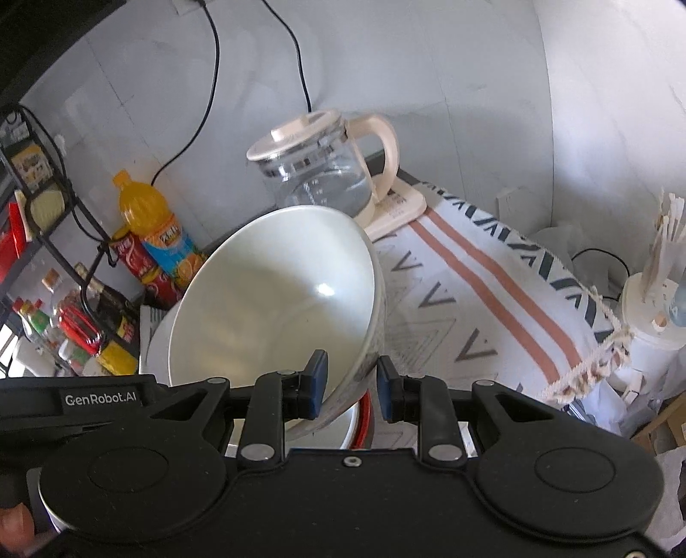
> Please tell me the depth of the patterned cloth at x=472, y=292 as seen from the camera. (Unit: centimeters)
37.8 cm
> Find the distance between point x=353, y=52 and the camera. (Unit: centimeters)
49.8 cm
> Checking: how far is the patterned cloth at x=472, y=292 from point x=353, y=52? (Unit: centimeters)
49.7 cm
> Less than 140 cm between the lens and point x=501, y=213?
Yes
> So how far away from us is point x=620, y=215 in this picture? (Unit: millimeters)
691 mm
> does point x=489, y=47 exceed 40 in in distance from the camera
No
